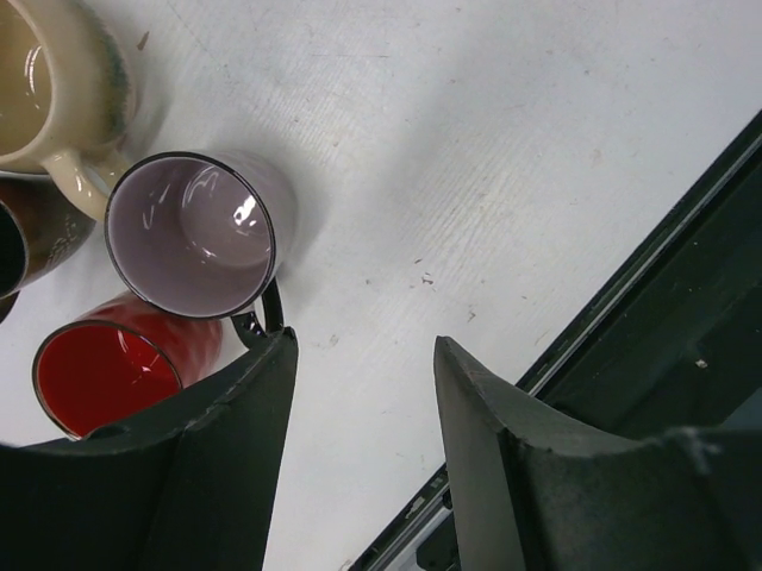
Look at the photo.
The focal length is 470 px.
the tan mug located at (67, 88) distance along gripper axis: 129 mm
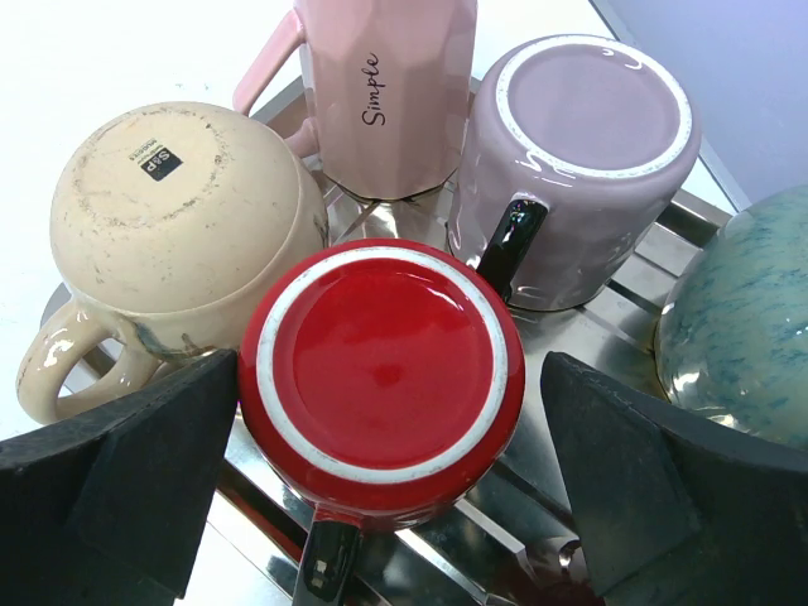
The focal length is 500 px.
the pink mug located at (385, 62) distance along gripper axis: 119 mm
